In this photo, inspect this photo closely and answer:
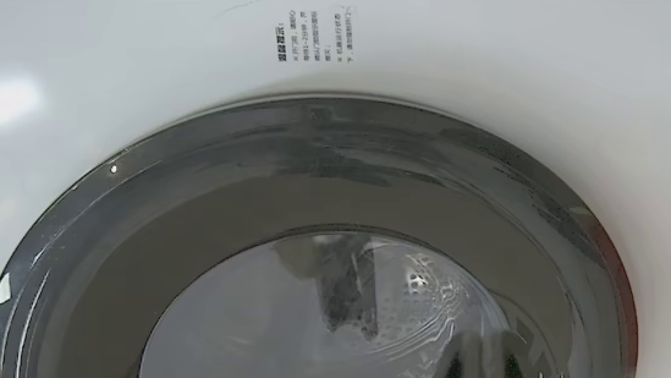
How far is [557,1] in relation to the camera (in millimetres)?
403

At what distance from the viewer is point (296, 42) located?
39.2 cm

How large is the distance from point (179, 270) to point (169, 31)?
0.140 meters

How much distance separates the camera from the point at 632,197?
1.447ft

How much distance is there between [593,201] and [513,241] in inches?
3.06

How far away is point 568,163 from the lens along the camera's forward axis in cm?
43.0

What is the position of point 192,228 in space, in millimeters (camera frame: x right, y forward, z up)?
(-84, 402, -26)

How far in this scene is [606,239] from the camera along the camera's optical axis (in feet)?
1.393

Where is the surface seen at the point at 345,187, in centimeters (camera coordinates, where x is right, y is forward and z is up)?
(0.7, 39.7, 0.0)

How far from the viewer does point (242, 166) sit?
15.40 inches

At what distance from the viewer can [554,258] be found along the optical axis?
422 mm

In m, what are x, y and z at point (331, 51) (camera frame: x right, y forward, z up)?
(0.000, 0.395, 0.080)

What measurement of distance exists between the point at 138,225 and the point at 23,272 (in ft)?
0.240

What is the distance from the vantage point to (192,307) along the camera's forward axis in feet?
1.506

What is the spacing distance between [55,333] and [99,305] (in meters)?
0.031

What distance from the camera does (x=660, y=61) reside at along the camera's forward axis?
41.6 cm

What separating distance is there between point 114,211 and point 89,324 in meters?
0.080

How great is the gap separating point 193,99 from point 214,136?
3.0cm
